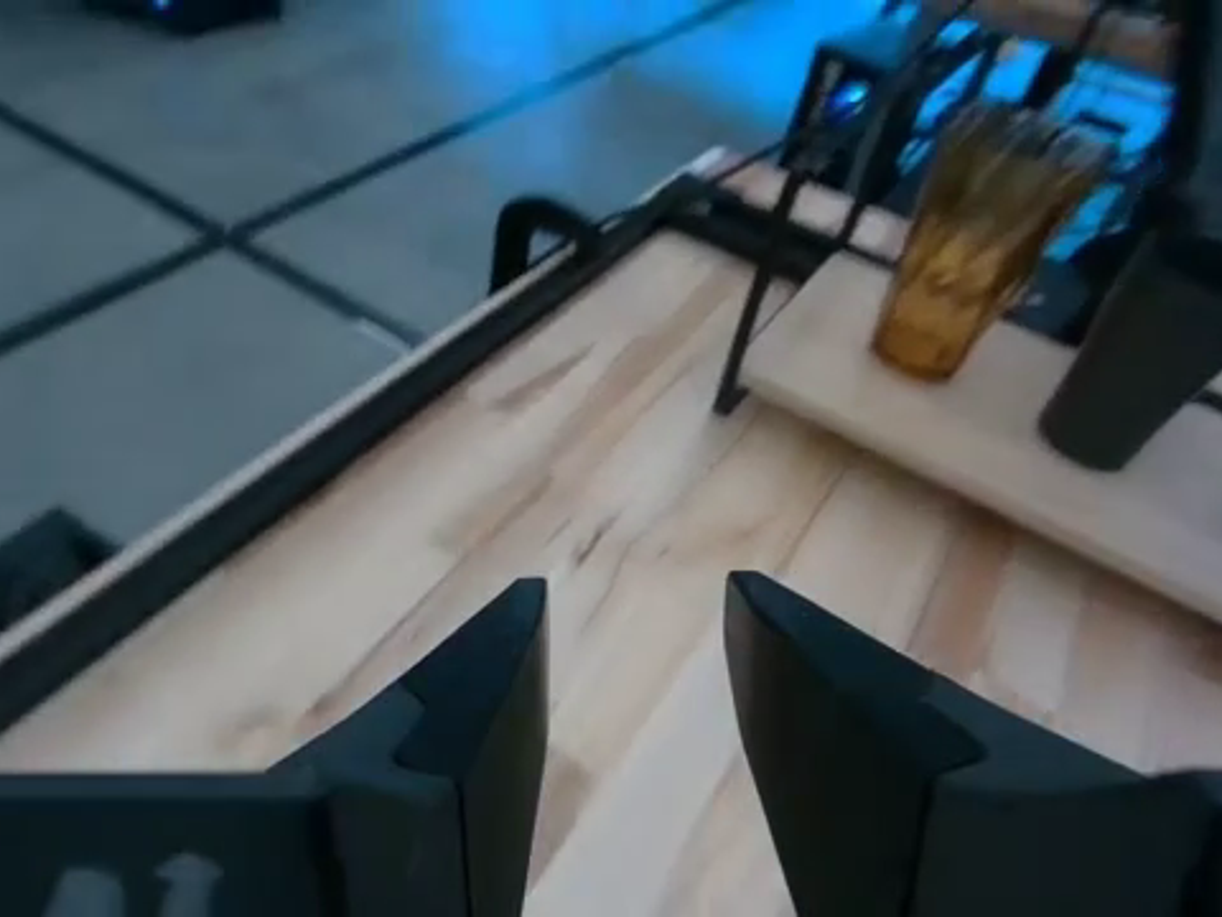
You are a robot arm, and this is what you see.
To group a napkin with the amber tumbler, which side of the photo, right or left, should it be placed on?
(a) right
(b) left
(a) right
Suppose I mirror this picture across its vertical axis. Would the amber tumbler then appear on the left or right?
(a) left
(b) right
(a) left
